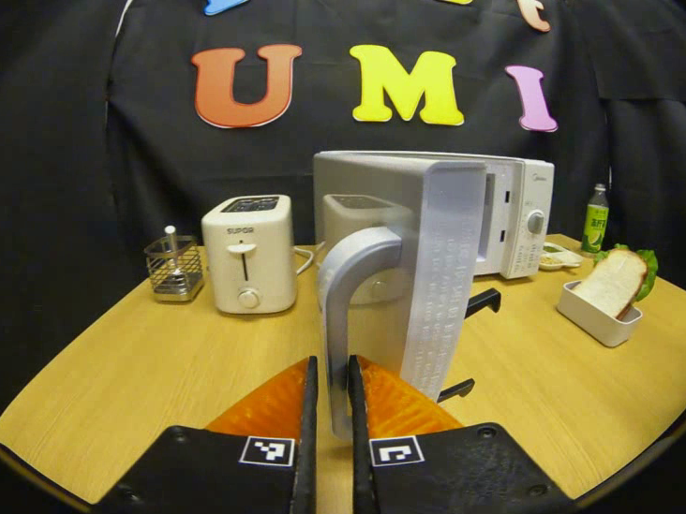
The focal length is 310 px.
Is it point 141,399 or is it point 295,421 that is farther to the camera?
point 141,399

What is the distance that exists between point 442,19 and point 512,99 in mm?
392

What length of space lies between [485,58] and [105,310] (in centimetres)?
146.3

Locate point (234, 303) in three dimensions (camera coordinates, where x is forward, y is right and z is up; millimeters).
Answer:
(405, -154, -78)

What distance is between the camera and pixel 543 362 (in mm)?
280

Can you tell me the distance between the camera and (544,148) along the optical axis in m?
0.799

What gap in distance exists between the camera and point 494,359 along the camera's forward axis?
11.82 inches

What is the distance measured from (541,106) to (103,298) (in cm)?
154.3

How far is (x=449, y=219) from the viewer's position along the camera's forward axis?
0.108m

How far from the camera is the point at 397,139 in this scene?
0.767m

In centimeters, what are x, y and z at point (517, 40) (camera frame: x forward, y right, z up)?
(66.8, 65.2, 87.3)

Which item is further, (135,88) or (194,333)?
(135,88)

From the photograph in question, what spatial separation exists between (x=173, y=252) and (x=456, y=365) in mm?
422

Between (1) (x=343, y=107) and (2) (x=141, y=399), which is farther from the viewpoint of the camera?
(1) (x=343, y=107)

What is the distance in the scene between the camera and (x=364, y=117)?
0.738 meters

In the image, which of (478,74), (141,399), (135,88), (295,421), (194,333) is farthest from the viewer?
(478,74)

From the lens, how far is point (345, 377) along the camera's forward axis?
13.8cm

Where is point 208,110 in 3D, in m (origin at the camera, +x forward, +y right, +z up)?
(0.653, -0.362, 0.440)

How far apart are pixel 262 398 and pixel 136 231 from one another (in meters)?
0.851

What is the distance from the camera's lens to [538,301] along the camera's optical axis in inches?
17.05

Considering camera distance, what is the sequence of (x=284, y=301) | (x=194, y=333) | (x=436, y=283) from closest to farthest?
(x=436, y=283) → (x=194, y=333) → (x=284, y=301)

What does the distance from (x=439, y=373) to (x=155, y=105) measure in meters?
0.905

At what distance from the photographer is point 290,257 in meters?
0.418
